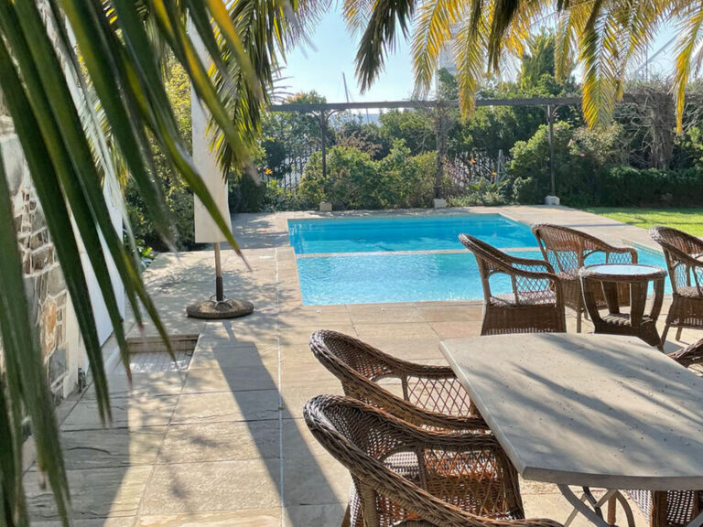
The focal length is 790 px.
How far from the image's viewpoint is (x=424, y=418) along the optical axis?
2.66m

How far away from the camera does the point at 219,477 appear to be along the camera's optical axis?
345cm

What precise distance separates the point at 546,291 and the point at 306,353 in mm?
1657

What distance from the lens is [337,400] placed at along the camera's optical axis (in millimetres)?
2355

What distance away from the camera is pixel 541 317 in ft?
16.0

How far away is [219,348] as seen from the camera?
18.4ft

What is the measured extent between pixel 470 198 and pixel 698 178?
477 cm

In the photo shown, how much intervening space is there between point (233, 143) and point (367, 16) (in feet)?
20.4

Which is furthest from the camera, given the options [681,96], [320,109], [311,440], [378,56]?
[320,109]

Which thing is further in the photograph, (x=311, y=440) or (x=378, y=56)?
(x=378, y=56)

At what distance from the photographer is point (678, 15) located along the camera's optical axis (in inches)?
293

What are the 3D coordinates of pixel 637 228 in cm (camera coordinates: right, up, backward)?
(449, 55, -1247)

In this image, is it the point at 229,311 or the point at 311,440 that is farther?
the point at 229,311

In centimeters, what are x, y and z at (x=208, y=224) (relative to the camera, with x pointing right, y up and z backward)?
(-115, 31, -634)

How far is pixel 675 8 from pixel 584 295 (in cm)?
352

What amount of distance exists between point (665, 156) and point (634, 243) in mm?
7822

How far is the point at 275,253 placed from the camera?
10.0m

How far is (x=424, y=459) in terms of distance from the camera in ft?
8.09

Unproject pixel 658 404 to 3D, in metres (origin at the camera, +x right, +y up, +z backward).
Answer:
(0.89, -0.41, -2.30)

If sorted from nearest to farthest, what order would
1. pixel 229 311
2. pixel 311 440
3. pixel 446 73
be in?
pixel 311 440
pixel 229 311
pixel 446 73

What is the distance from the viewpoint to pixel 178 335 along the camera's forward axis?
603cm

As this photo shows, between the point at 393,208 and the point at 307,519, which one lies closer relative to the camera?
the point at 307,519

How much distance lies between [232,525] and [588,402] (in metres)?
1.45
